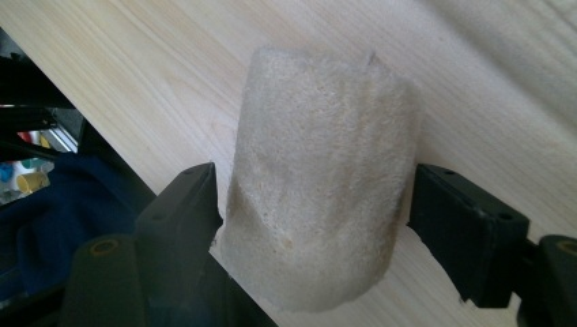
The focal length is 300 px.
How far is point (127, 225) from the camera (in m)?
0.272
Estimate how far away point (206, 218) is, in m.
0.087
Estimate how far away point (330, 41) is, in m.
0.131
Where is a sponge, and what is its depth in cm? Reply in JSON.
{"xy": [320, 198], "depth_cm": 7.6}
